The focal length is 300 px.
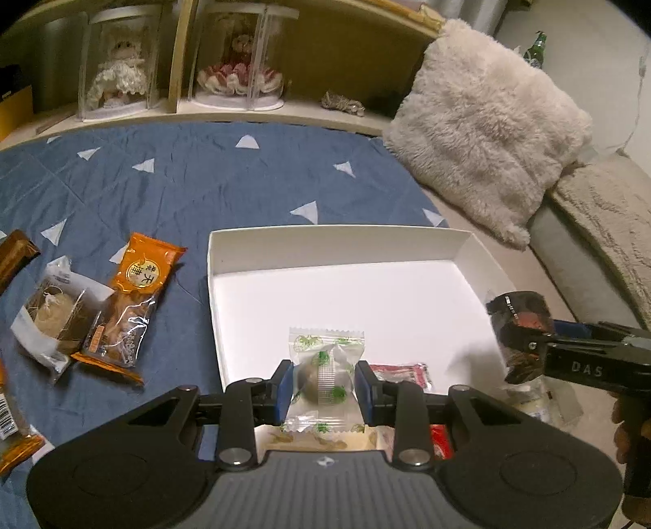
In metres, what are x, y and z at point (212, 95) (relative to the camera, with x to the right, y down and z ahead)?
(-0.211, -0.382, 0.453)

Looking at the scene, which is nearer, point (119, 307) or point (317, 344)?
point (317, 344)

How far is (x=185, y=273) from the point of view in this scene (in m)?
0.259

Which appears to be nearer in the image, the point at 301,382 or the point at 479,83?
the point at 301,382

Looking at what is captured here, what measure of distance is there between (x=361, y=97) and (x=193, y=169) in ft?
2.053

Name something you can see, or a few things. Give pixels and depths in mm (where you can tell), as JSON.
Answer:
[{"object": "clear green-print candy", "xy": [325, 381]}, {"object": "blue bedspread", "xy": [244, 183], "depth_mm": 354}]

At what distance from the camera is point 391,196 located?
430mm

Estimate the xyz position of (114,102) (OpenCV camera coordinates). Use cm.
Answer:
(-37.5, -34.9, 36.0)

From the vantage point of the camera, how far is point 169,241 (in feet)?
0.885

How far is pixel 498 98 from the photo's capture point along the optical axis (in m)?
0.374

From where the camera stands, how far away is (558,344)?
0.548 feet

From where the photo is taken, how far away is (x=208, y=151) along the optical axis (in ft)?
1.229

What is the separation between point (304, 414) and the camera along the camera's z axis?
138mm

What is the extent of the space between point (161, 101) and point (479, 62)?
1.940 feet

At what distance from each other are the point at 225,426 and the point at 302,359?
0.243ft

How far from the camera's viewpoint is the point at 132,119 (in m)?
0.376

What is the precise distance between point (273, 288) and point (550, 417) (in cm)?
32.2

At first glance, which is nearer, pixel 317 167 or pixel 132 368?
pixel 132 368
